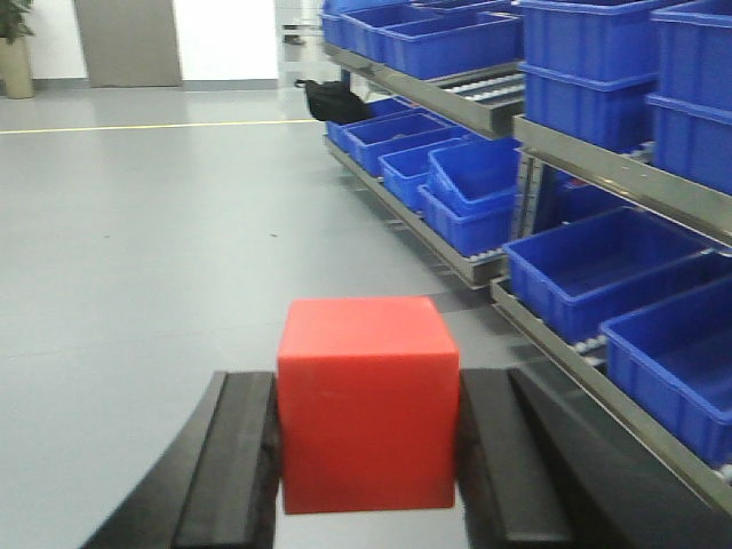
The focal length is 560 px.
Ranking the red block near (366, 405) and point (297, 289) by distance from the camera, which comes out farther? Answer in a sentence. -> Between the red block near (366, 405) and point (297, 289), the object deeper in the scene is point (297, 289).
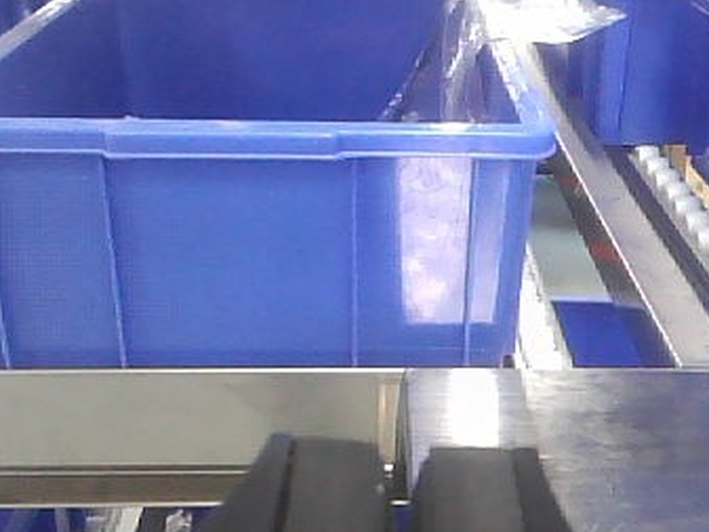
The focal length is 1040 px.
Ranking point (459, 249) and point (707, 411) by distance from the camera, which comes out farther? Answer in a sentence. -> Between point (459, 249) and point (707, 411), the object deeper in the scene is point (459, 249).
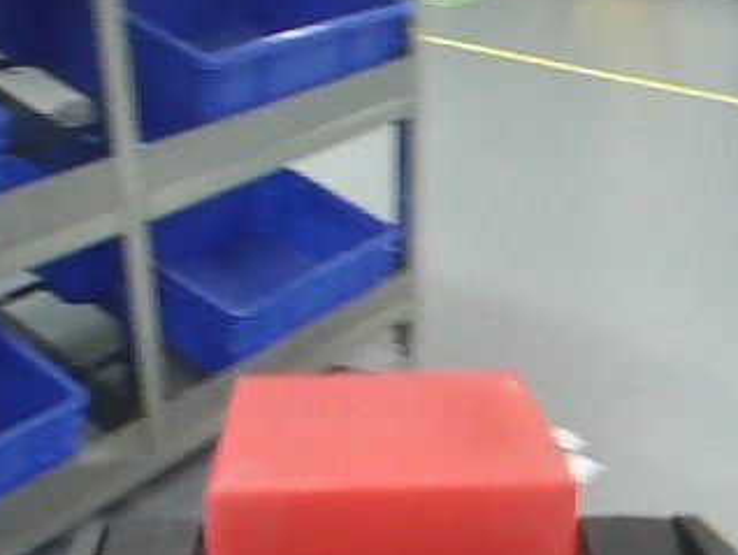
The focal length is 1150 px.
Ranking point (240, 460) and point (623, 89) by distance from the camera, which comes out farther? Answer in a sentence. -> Between point (240, 460) and point (623, 89), the object deeper in the scene is point (623, 89).
